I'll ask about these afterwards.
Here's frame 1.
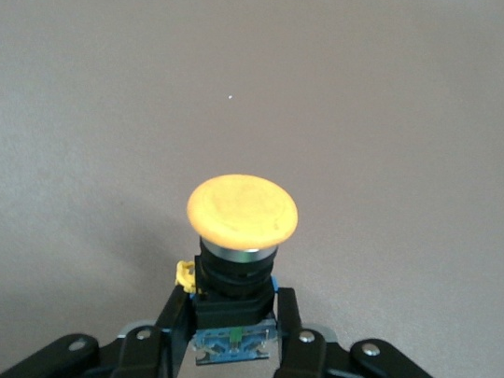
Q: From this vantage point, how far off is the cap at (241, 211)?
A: approximately 12.5 cm
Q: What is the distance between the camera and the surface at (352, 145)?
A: approximately 25.9 cm
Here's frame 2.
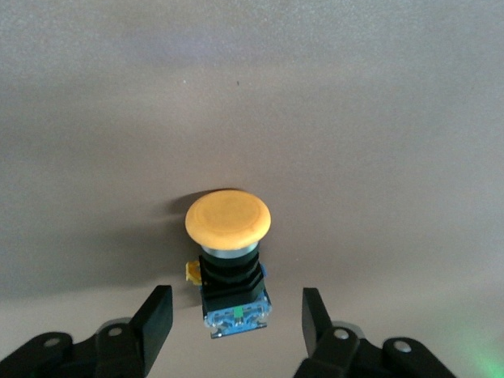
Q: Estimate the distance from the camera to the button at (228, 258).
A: approximately 13.8 cm
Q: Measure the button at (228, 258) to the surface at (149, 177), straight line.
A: approximately 5.2 cm
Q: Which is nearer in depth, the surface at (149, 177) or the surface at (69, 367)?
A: the surface at (69, 367)
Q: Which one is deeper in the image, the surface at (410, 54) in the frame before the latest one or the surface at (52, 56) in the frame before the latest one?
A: the surface at (410, 54) in the frame before the latest one
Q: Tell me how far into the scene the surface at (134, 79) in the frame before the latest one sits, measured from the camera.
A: approximately 24.9 cm
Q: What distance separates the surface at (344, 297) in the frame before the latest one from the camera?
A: approximately 22.3 cm
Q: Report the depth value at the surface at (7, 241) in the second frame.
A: approximately 14.5 cm
